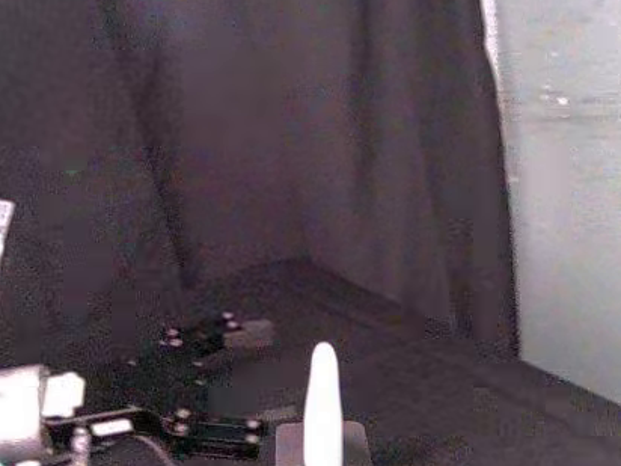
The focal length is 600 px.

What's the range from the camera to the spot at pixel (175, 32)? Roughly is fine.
around 752mm
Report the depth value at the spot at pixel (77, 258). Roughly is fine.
around 781mm
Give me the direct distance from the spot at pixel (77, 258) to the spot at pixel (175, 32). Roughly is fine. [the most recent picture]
around 326mm
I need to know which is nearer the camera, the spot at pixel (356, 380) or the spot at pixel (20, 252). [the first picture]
the spot at pixel (356, 380)
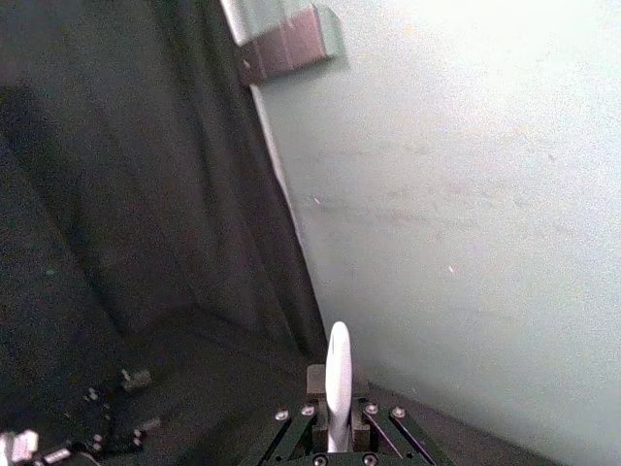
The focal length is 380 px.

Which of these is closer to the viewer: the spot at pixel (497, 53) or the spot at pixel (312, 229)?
the spot at pixel (497, 53)
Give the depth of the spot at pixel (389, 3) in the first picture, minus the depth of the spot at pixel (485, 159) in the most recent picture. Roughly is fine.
186mm
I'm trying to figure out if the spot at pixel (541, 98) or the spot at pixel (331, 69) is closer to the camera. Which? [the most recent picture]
the spot at pixel (541, 98)
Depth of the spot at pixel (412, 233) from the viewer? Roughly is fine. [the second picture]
around 775mm
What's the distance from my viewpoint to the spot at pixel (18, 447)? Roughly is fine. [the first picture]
around 342mm
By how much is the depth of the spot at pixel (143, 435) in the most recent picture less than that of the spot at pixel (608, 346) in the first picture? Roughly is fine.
375mm
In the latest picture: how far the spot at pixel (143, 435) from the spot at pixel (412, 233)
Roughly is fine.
around 572mm
